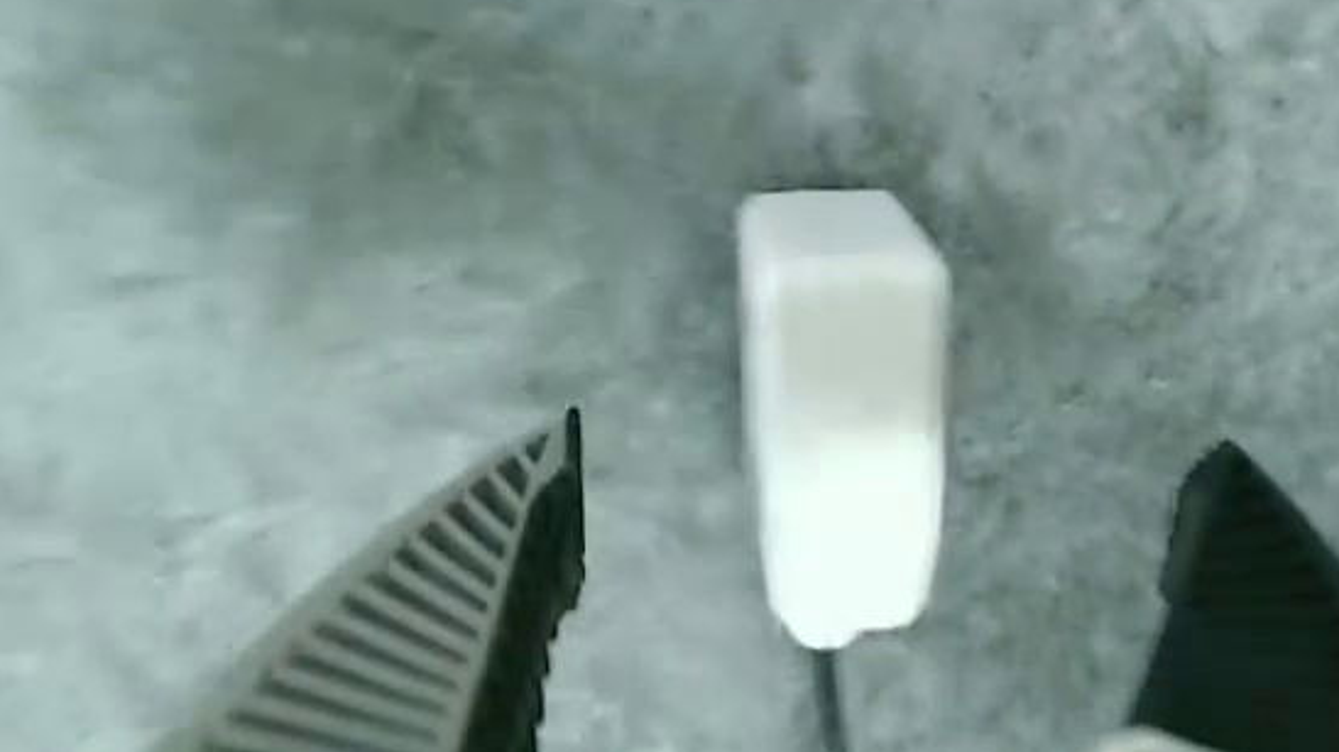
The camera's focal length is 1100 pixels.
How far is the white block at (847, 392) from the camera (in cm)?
13.4
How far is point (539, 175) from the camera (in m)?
0.146
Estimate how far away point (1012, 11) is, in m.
0.134
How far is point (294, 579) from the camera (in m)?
0.168
